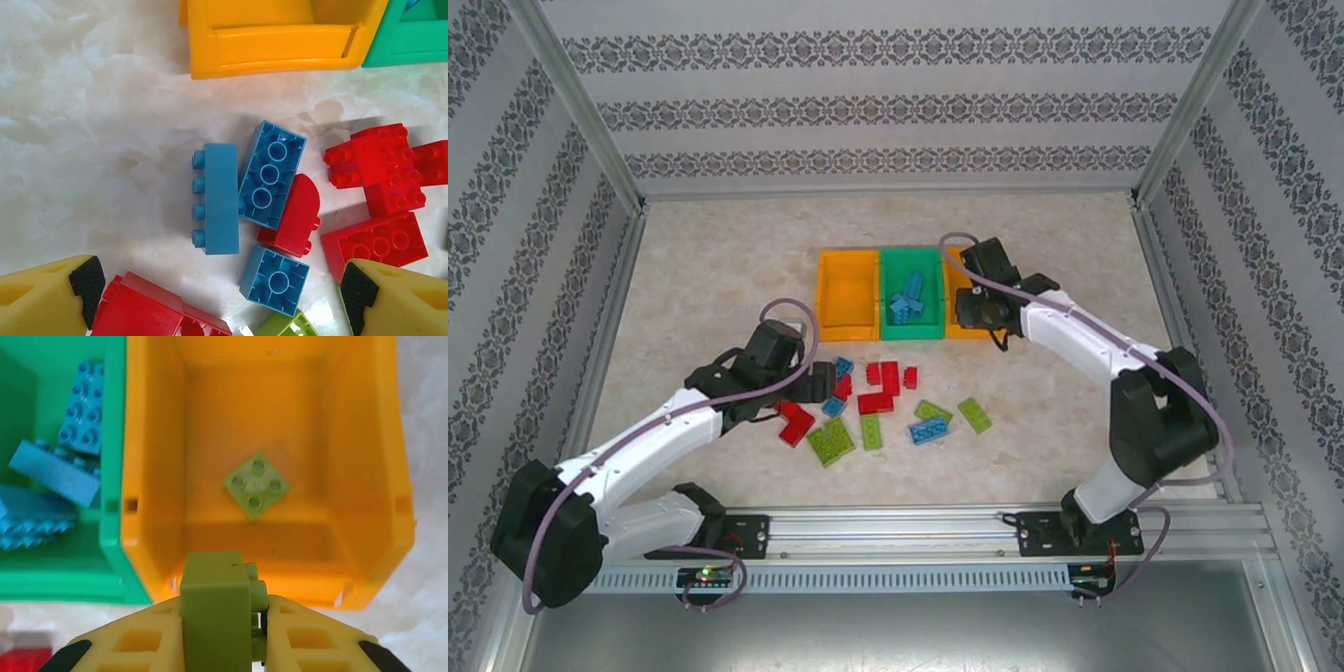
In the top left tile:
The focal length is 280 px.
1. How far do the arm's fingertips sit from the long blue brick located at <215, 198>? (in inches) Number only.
2.6
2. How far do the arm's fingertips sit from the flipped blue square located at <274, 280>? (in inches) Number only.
3.6
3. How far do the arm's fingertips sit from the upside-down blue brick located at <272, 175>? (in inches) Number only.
3.8
